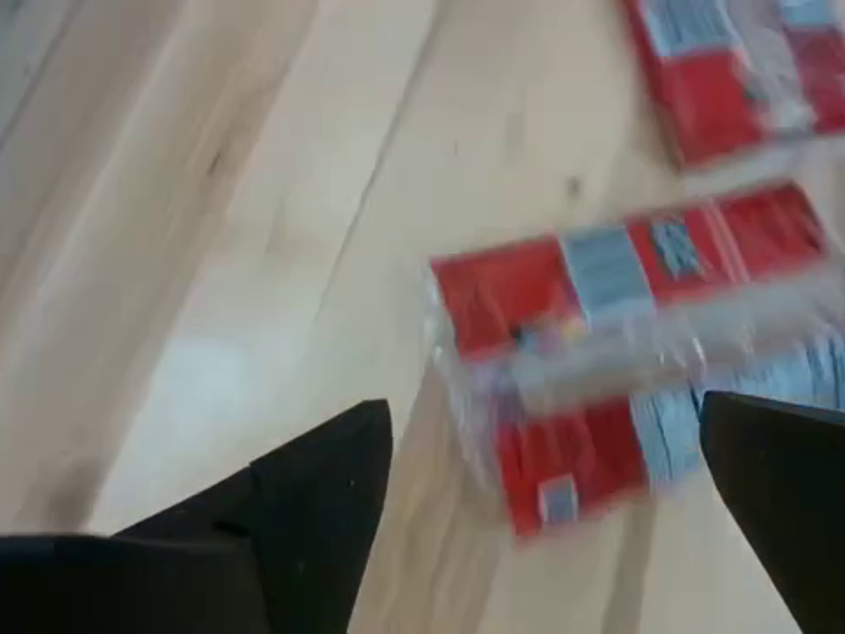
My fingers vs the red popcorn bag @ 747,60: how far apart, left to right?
10.6cm right

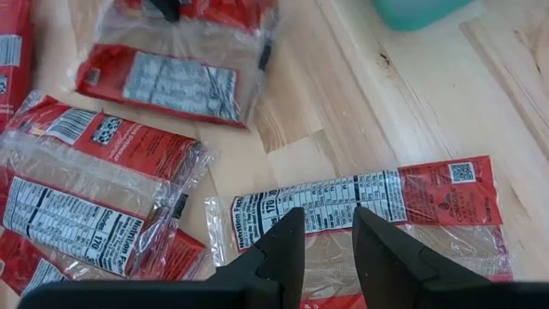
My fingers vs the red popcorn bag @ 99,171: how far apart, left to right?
14.4cm left

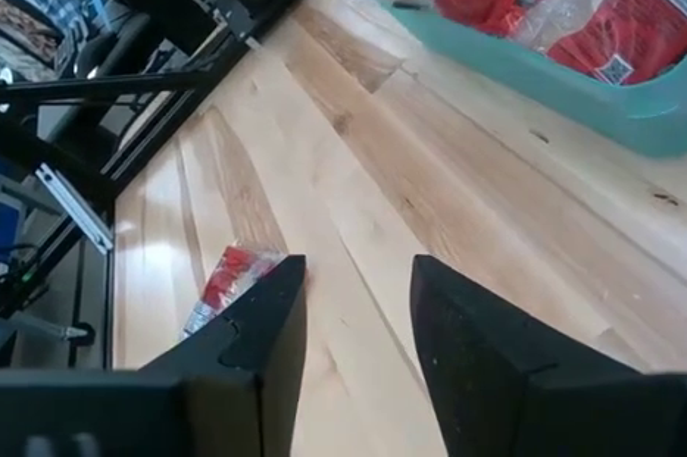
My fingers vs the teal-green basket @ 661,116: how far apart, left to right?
12.8cm right

